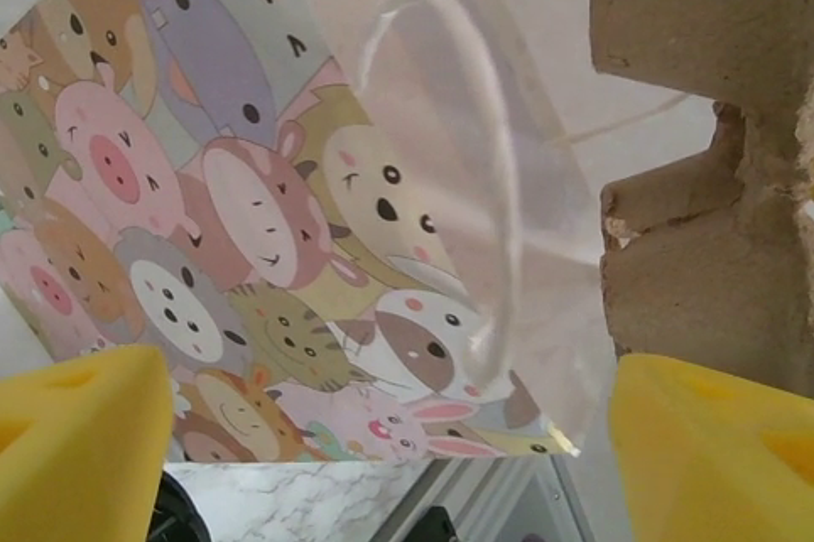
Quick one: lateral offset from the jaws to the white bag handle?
2.7 cm to the right

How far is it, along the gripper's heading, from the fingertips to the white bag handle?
7.5 cm

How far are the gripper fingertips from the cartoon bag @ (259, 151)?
11.2 cm

